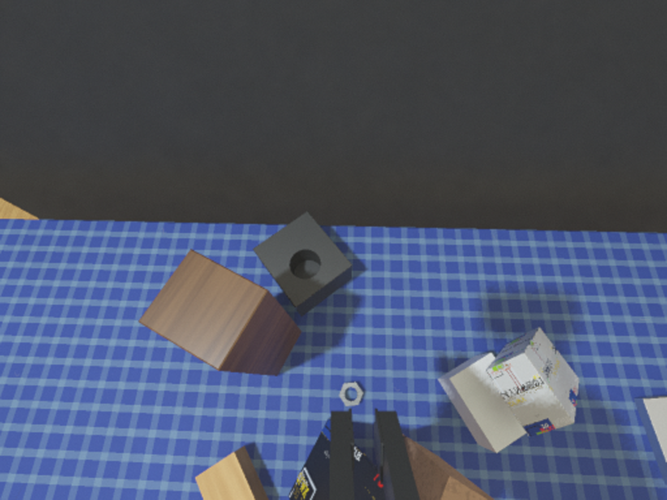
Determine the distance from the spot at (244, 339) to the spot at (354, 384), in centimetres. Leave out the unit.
16.3

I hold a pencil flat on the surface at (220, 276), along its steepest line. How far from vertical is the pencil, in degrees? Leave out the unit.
90

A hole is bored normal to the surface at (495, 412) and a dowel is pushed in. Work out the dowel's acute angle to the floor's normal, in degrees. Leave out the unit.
0

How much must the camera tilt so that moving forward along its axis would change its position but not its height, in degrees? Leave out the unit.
69

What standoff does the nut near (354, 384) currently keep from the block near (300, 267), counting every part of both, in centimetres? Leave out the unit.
7.7

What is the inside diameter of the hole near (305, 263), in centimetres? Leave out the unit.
3.0

